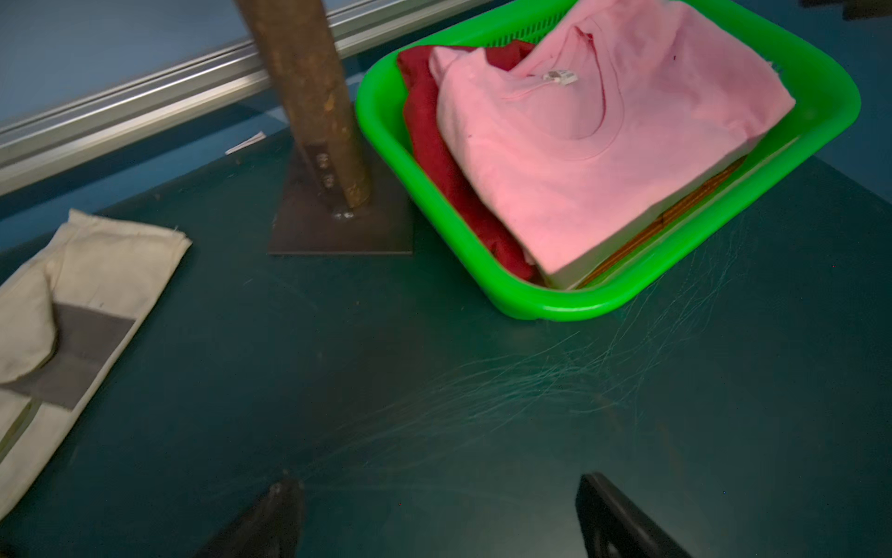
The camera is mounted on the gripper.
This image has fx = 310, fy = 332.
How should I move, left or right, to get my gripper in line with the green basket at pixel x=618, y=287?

right

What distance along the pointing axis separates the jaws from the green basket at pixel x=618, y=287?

around 10.3 cm

